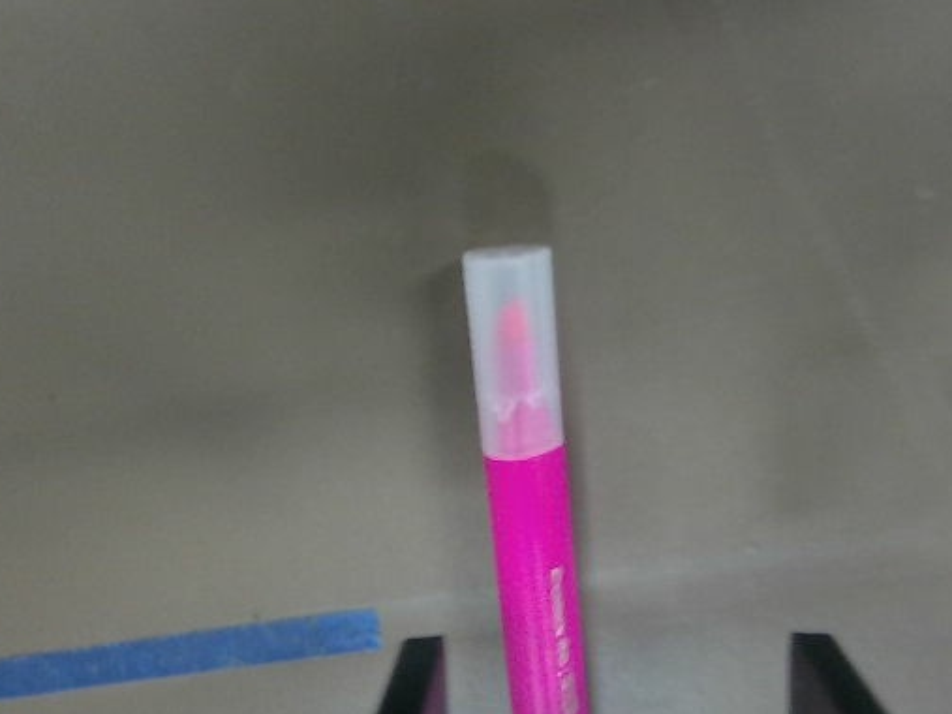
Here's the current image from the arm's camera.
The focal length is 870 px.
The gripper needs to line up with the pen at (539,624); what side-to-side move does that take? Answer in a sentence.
Lining my fingers up with the pen takes a sideways move of 14 mm to the left.
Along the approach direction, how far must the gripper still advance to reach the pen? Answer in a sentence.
The forward distance from the fingertips along the approach axis to the pen is 9 mm.
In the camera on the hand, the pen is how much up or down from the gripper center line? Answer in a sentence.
In the wrist camera image, the vertical offset of the pen from the gripper's pointing line is 6 mm up.
